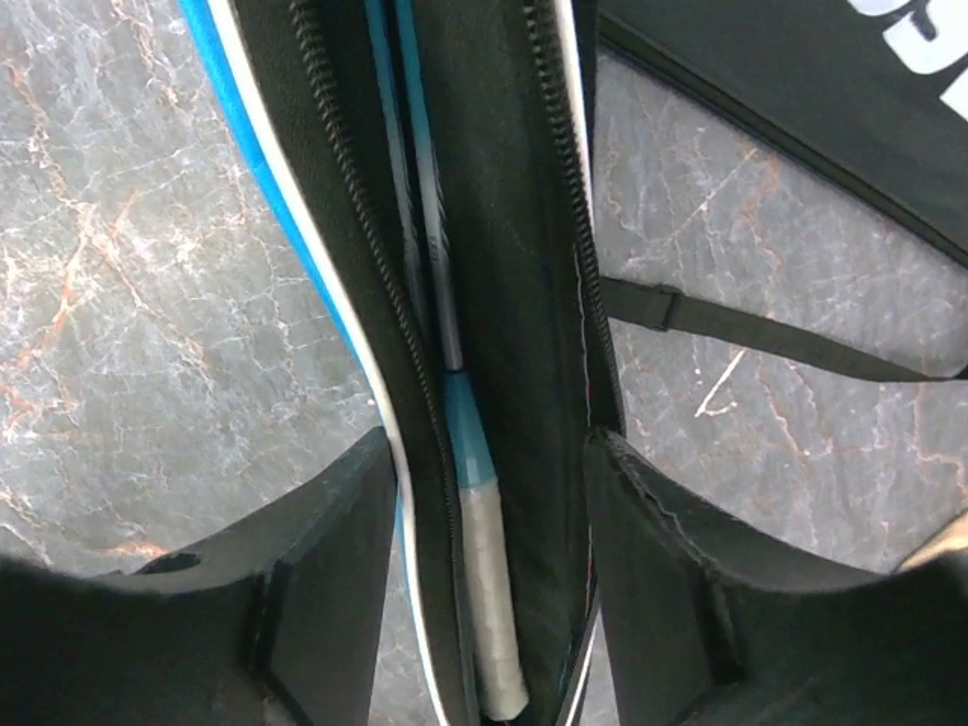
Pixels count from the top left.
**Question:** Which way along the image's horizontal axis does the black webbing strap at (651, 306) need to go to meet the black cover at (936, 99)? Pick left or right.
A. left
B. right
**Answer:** B

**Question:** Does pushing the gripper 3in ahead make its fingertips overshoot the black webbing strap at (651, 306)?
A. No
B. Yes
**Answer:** A

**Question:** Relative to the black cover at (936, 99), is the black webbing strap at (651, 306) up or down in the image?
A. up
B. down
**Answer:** B

